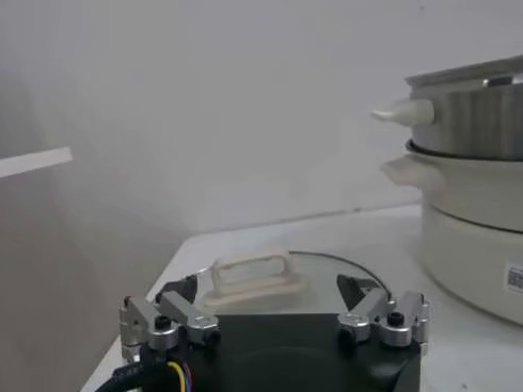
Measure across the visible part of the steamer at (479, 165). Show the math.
Physical size ≈ 21.1 cm
Opposite edges: (479, 63), (479, 308)
Apparent size = 308 - 63 = 245 px
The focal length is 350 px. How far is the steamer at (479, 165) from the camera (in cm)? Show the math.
Depth = focal length * physical size / apparent size = 350 * 21.1 / 245 = 30.1 cm
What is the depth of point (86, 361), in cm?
79.6
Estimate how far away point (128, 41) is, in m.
0.600
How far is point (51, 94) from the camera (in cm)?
63.3
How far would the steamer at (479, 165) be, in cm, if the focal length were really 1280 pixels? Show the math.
Depth = focal length * physical size / apparent size = 1280 * 21.1 / 245 = 110.2 cm
